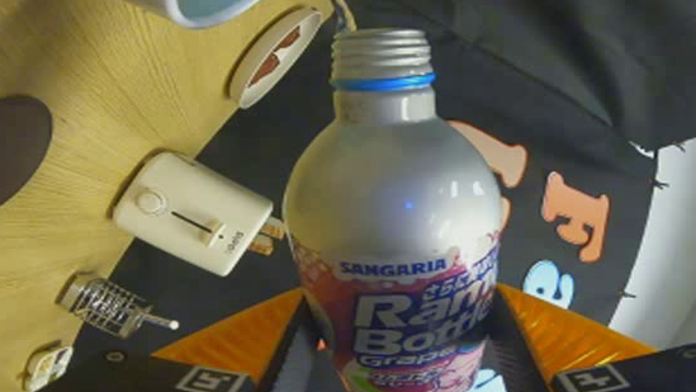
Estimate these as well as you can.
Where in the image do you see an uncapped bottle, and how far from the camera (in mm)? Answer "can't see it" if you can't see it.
(x=393, y=216), 97 millimeters
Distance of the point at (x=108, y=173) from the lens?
Seen from the camera, the point at (x=108, y=173) lies at a depth of 391 millimeters.
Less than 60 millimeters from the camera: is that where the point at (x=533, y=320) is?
no
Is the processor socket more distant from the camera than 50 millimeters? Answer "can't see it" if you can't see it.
can't see it
